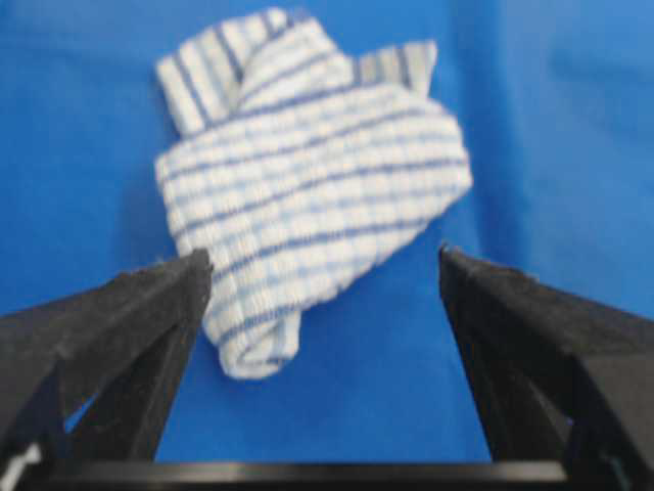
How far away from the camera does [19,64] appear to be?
37.9cm

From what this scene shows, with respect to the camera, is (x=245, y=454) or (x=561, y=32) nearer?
(x=245, y=454)

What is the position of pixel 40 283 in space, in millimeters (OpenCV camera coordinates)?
(-130, 20, 307)

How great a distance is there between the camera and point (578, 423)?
3.52 inches

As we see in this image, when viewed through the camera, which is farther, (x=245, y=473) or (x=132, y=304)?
(x=132, y=304)

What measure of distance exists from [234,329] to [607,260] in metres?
0.193

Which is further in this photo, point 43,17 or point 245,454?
point 43,17

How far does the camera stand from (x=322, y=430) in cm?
28.5

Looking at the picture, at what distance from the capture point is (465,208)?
1.122 ft

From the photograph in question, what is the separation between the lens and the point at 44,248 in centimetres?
31.7

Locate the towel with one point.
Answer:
[306, 193]

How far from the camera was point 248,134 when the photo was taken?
1.006 ft

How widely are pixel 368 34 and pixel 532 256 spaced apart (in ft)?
0.572

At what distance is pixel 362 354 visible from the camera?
0.300m

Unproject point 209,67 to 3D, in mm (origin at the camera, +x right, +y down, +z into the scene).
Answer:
(-58, -95, 355)

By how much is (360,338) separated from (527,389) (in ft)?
0.578

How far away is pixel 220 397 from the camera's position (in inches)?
11.38

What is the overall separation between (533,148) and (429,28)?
10.8 cm
